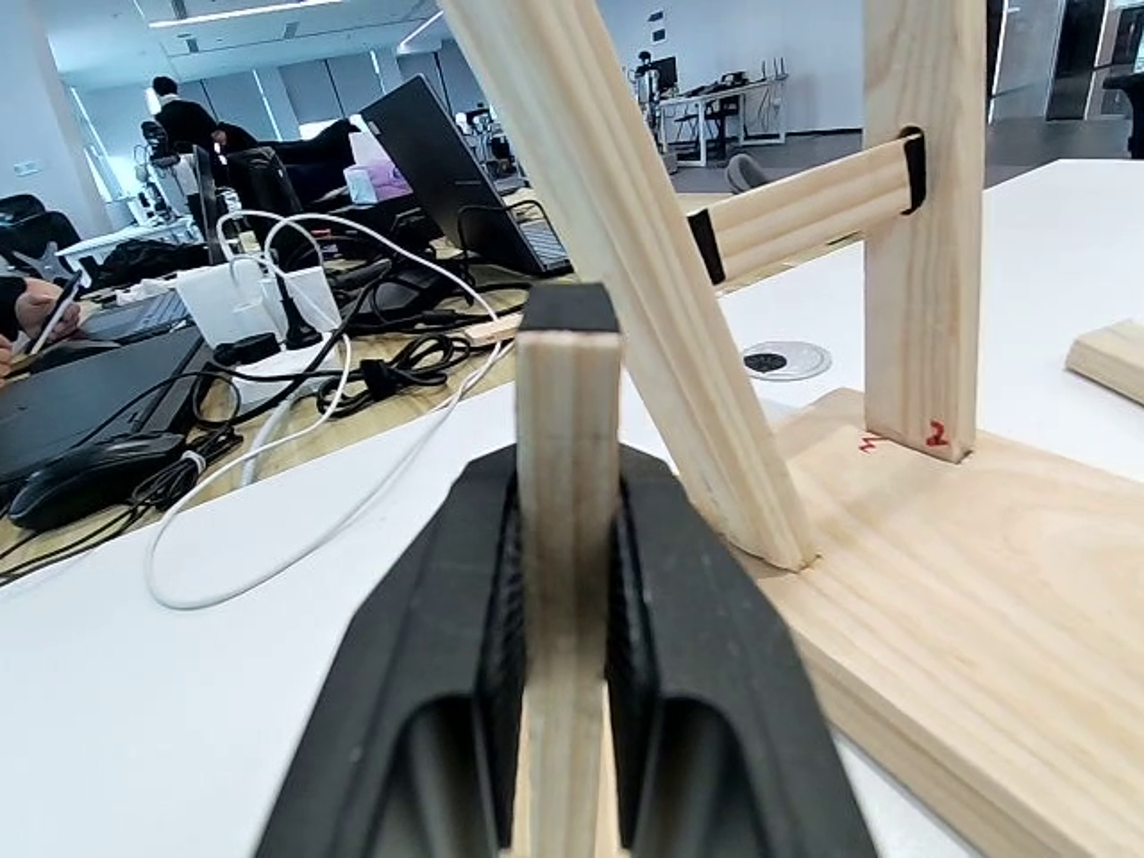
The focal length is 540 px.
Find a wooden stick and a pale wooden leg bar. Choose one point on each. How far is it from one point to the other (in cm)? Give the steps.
Wooden stick: pixel (923, 43), depth ≈ 16.1 cm
Pale wooden leg bar: pixel (753, 231), depth ≈ 15.5 cm
Offset across the image ≈ 8.0 cm
Depth offset = 16.1 − 15.5 = 0.6 cm
Distance = √(offset across the image² + depth offset²) = √(8.0² + 0.6²) = 8.0 cm
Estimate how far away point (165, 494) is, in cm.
34.1
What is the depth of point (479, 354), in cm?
46.0
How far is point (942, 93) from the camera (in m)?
0.162
